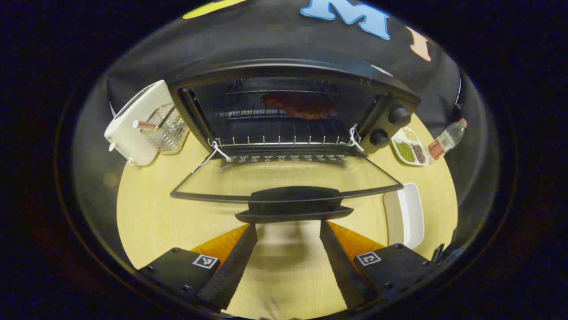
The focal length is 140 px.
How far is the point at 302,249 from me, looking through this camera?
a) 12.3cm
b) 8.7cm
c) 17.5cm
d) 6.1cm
c)
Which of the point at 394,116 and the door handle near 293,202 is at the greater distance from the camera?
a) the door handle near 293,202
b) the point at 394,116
b)
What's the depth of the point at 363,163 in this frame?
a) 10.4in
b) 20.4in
a)
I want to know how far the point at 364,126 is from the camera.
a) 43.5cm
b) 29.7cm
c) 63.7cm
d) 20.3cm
d)
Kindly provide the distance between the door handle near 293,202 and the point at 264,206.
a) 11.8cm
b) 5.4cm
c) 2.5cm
c)
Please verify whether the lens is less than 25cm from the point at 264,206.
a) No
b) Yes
b)
